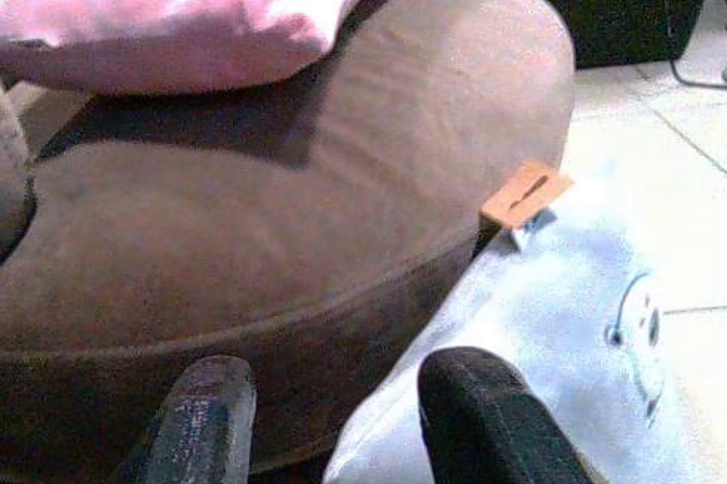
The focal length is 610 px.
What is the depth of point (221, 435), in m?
0.07
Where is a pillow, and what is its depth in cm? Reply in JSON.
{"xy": [95, 28], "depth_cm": 38.6}
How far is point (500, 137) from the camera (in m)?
0.43
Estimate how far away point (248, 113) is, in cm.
42.3
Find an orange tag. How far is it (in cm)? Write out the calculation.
Location: (537, 184)
Edges: (498, 223), (551, 170)
Apparent span = sqrt((551 - 498)^2 + (223 - 170)^2) = 75 px
Physical span: about 4.6 cm
Distance from the camera = focal length * physical span / apparent span = 610 * 4.6 / 75 = 37.4 cm
